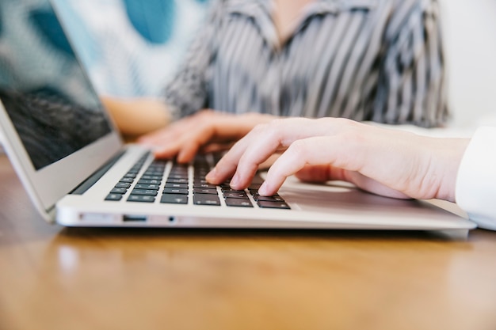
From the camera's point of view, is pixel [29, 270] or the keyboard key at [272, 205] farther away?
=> The keyboard key at [272, 205].
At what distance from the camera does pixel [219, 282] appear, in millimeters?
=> 294 millimeters.
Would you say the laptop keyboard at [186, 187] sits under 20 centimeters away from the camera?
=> No.
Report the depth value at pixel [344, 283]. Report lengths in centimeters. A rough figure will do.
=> 30 centimeters.
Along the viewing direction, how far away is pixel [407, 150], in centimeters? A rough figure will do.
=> 38 centimeters.
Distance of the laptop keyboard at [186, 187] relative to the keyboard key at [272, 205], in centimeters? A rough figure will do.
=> 6 centimeters.
